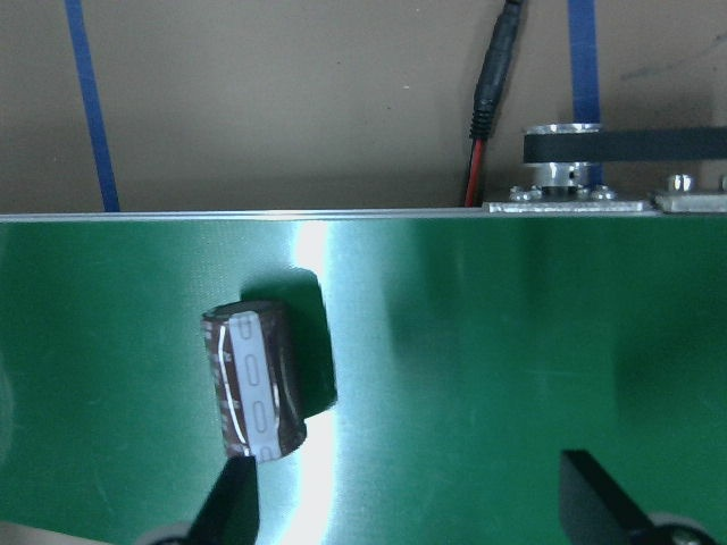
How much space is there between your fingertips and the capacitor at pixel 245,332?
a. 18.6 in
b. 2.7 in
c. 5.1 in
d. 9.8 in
b. 2.7 in
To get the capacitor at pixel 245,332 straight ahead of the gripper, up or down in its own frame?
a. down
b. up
b. up
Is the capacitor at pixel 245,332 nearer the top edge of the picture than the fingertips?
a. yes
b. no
a. yes
